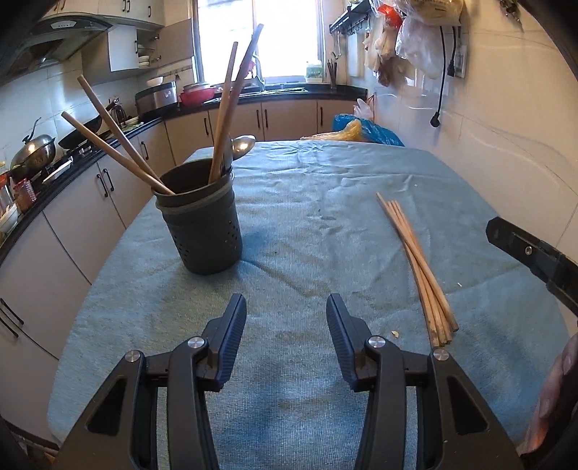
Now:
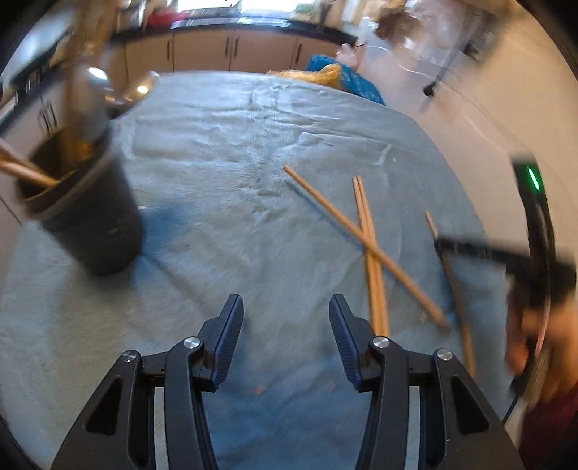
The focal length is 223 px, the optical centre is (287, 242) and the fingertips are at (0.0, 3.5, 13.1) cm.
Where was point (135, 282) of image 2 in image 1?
[239, 275]
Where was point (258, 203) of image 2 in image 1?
[322, 223]
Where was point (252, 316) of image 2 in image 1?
[330, 290]
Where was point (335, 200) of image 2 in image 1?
[375, 218]
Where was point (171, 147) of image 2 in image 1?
[248, 196]
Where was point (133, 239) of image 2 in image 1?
[237, 247]
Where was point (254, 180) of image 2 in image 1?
[316, 211]
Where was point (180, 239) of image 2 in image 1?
[270, 249]
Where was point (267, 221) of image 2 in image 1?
[330, 233]
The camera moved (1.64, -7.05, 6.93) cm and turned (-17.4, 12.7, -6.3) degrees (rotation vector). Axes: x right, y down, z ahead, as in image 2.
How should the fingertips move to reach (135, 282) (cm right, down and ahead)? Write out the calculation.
Same point in image 1: (239, 275)
Lens distortion: too large to triangulate
Estimated depth ≈ 13.9 cm
Right of the camera ≈ -11.6 cm
Down from the camera ≈ 3.1 cm
Offset = (right, down, depth) - fingertips = (-11.6, 3.1, 13.9) - (0.0, 3.5, 13.1) = (-11.6, -0.4, 0.8) cm
Between the fingers? no
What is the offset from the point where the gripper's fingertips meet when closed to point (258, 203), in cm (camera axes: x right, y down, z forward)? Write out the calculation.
Same point in image 1: (322, 223)
Lens distortion: small
With the camera's turn undone = (322, 223) rotated by (17.4, -12.7, 6.3) degrees = (279, 153)
Disparity in y = 153 - 203 = -50 px
Pixels from centre = 153 - 242 = -89 px
Depth = (focal length * move down - pixels from centre * move ahead) / disparity = (223 * (-7.05) - (-89) * 6.93) / (-50) = (-1572.15 - (-616.77)) / (-50) = -955.38 / (-50) = 19.1 cm
Right of the camera = (x - centre x) * depth / focal length = (258 - 287) * 19.1 / 223 = -2.5 cm
Down from the camera = (y - centre y) * depth / focal length = (203 - 242) * 19.1 / 223 = -3.3 cm
Offset = (right, down, depth) - fingertips = (-2.5, -3.3, 19.1) - (0.0, 3.5, 13.1) = (-2.5, -6.8, 6.0) cm
Between the fingers? no
